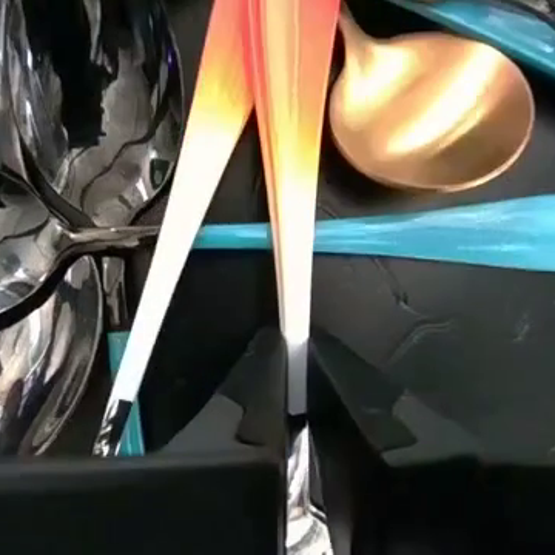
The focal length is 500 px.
**Moving the pale stretch near (293,333) only sideways to close the gap with the gold spoon near (427,100), does it go left or right?**
Right

**If the gold spoon near (427,100) were in the middle of the frame, which direction, right or left, would the camera turn to put the pale stretch near (293,333) there instead?**
Left

**If pixel rows were numbered from the bottom of the photo upward, which of the gold spoon near (427,100) or the pale stretch near (293,333) would sit on a higher-numbered row?**
The gold spoon

**If the image is read out row by row starting from the top, is the pale stretch near (293,333) reached after the gold spoon near (427,100)?**
Yes

